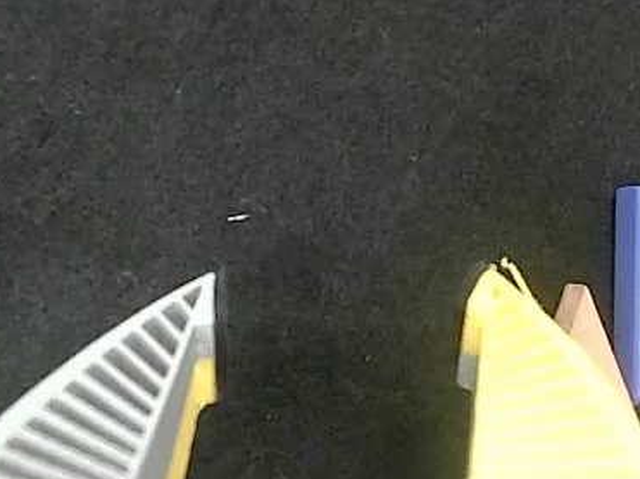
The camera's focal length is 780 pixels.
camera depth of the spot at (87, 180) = 6 in
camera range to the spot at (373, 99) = 7 in
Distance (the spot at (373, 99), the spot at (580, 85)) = 2 in
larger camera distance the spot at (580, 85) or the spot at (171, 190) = the spot at (580, 85)
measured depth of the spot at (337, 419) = 6 in
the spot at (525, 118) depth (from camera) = 7 in
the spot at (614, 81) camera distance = 7 in
